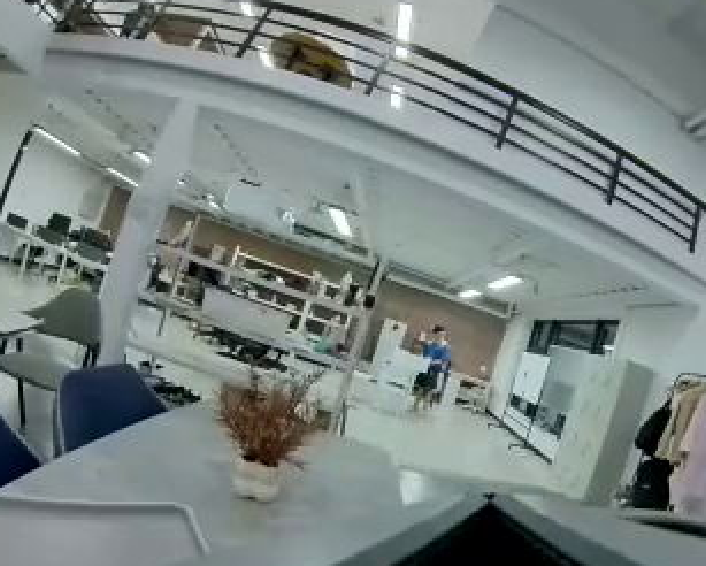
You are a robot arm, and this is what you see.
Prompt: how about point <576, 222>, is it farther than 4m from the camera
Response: No.

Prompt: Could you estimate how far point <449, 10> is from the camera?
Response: 3.86m.

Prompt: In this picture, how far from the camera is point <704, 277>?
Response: 2.56m.

